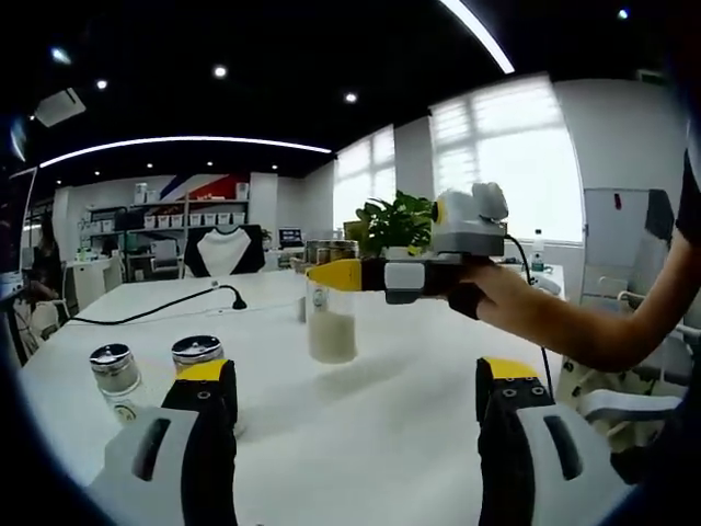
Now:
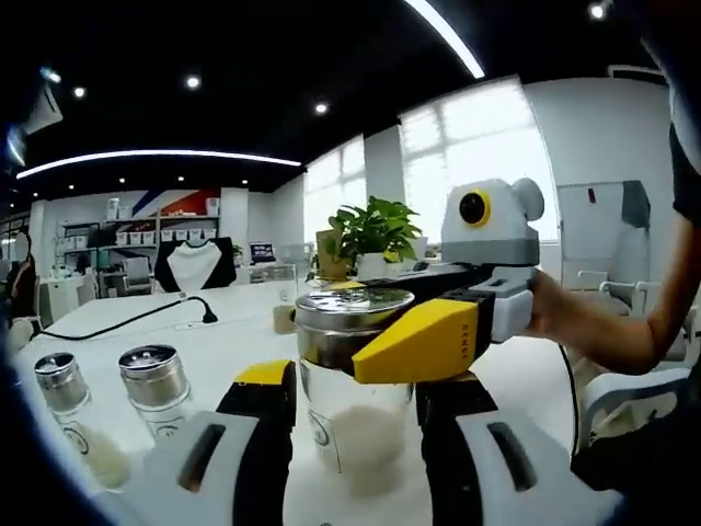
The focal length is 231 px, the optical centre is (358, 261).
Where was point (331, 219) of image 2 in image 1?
[358, 211]
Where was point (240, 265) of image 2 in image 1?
[268, 250]
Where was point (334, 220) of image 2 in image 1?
[361, 212]
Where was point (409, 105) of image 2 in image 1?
[440, 97]
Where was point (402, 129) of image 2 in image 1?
[433, 121]
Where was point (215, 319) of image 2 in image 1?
[244, 306]
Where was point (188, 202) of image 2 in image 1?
[217, 186]
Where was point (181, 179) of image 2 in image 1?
[210, 164]
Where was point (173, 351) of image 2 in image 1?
[217, 341]
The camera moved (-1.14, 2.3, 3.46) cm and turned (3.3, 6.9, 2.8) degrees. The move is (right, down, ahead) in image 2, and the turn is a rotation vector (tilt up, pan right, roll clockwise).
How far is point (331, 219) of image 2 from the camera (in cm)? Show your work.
In image 1: (358, 211)
Lens distortion: small
Without the rotation = (358, 211) rotated by (-3.3, -6.9, -2.8) degrees = (328, 225)
Disparity in y = 225 - 219 = 6 px, too small to triangulate
Depth ≈ 100.0 cm
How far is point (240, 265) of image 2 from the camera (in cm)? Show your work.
In image 1: (268, 250)
Lens distortion: too large to triangulate
Depth ≈ 275.0 cm
